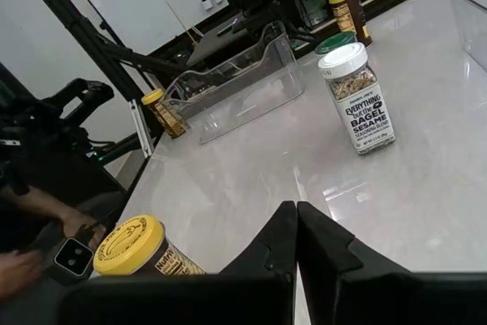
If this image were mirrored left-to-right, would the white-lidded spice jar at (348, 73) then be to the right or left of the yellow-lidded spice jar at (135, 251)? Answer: left
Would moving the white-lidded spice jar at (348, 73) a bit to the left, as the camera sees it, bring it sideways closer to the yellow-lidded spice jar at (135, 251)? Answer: yes
